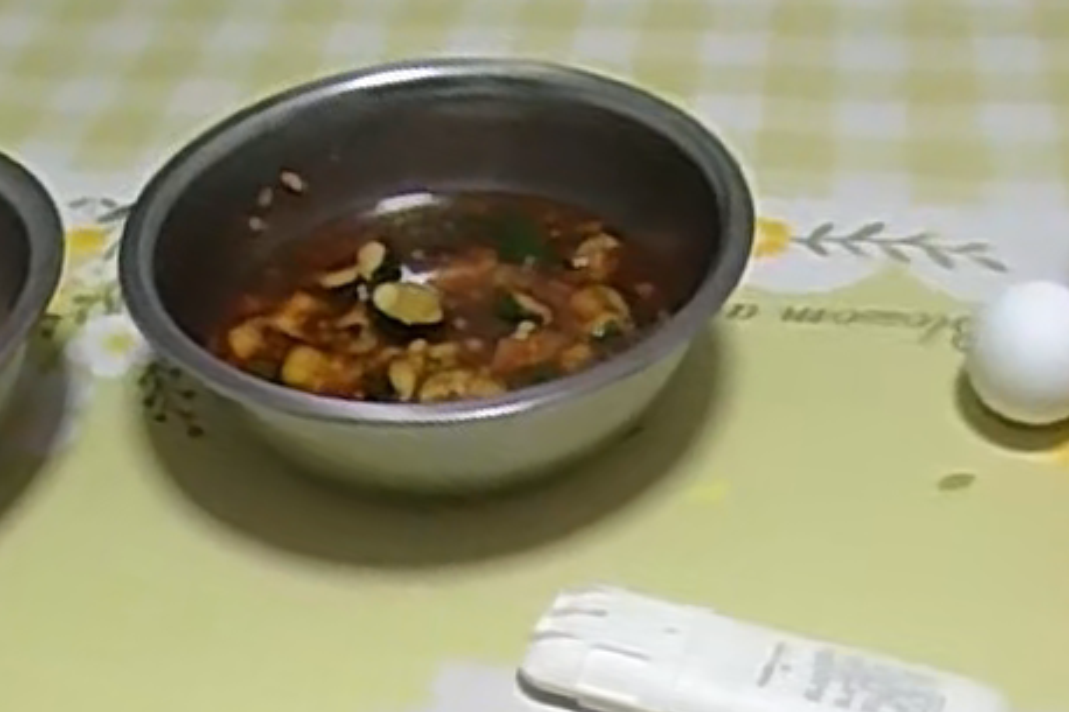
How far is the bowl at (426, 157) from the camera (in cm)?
54.4
